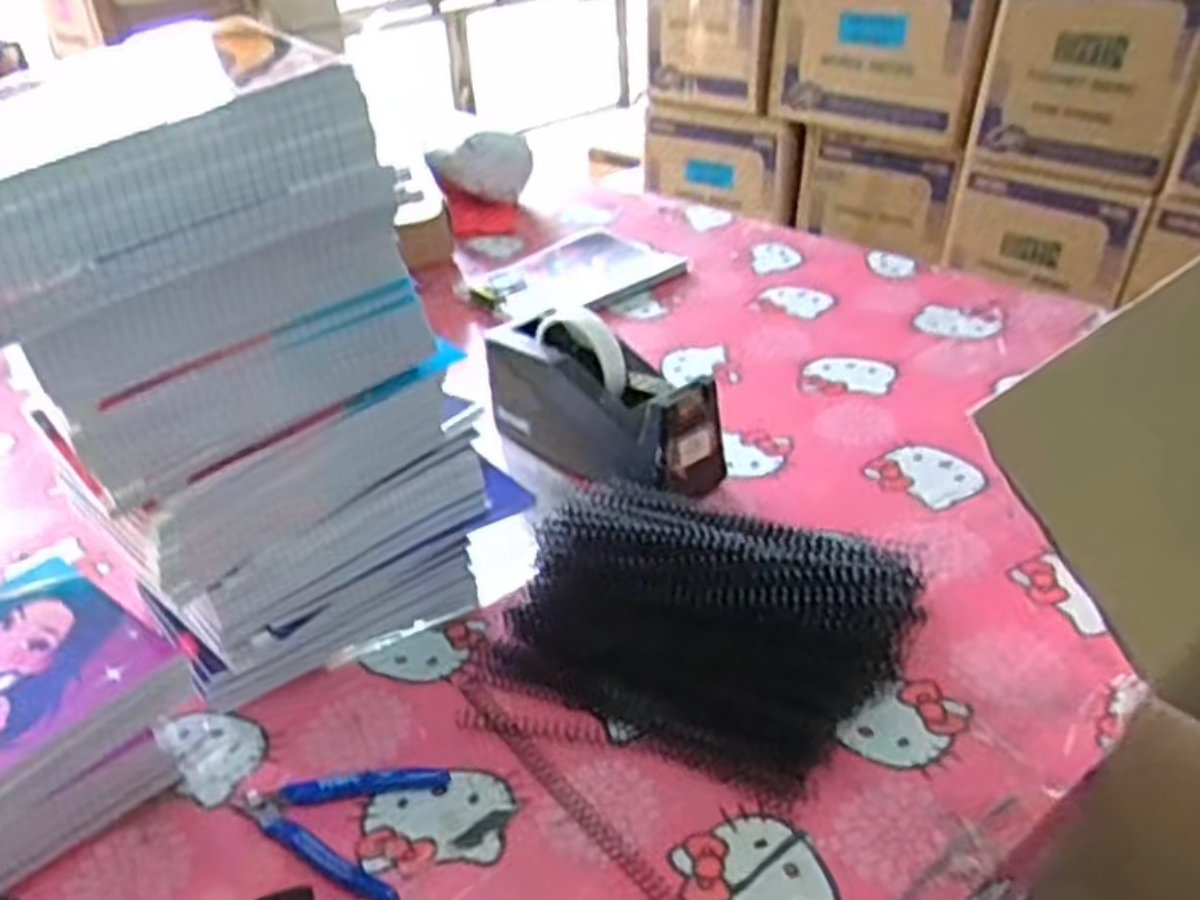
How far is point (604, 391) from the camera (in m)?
0.729
